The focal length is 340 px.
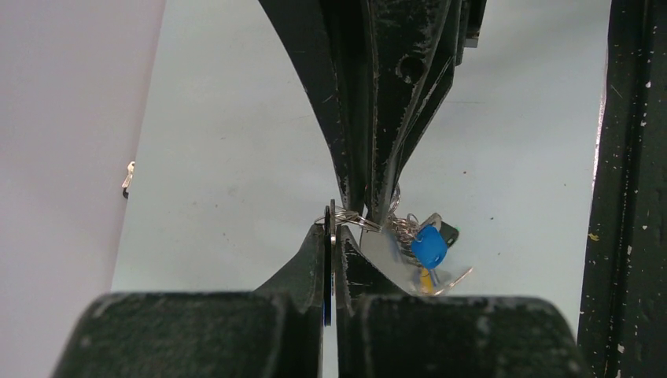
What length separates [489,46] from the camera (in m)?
0.344

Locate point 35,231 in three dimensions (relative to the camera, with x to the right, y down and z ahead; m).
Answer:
(-0.475, 0.067, 0.530)

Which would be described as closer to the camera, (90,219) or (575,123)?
(575,123)

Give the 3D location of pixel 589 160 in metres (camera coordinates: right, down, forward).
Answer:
(0.219, -0.025, 0.289)

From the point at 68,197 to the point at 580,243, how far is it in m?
0.716

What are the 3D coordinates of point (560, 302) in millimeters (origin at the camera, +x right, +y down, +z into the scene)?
(193, 96, 287)

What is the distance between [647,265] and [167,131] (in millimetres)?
658

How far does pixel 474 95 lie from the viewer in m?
0.345

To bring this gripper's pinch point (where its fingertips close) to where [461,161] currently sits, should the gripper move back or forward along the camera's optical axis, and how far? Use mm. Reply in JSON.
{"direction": "forward", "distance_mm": 194}

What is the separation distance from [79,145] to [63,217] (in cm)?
12.4

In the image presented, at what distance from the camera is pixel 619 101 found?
289 mm

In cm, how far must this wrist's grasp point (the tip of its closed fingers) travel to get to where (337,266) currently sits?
5.3

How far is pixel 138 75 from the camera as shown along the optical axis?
2.107ft

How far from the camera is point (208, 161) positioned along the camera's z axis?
21.03 inches

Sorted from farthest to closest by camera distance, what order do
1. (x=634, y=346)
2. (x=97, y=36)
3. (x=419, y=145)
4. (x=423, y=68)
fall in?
(x=97, y=36) → (x=419, y=145) → (x=634, y=346) → (x=423, y=68)

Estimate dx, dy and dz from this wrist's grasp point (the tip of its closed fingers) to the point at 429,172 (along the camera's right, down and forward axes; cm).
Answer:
(10.0, -3.7, 20.8)

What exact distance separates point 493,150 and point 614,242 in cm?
12.4

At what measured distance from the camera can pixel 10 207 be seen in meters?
0.503

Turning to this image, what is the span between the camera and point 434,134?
36.0 cm

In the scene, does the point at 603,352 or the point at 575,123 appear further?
the point at 575,123

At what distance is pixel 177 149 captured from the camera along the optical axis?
578 millimetres

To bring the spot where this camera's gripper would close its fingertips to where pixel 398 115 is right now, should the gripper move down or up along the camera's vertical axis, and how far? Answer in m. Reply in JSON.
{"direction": "up", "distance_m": 0.044}

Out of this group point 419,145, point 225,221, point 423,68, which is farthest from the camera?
point 225,221

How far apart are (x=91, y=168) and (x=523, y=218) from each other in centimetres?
66.6

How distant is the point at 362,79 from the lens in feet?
0.389

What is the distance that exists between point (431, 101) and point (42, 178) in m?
0.634

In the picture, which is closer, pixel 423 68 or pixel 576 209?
pixel 423 68
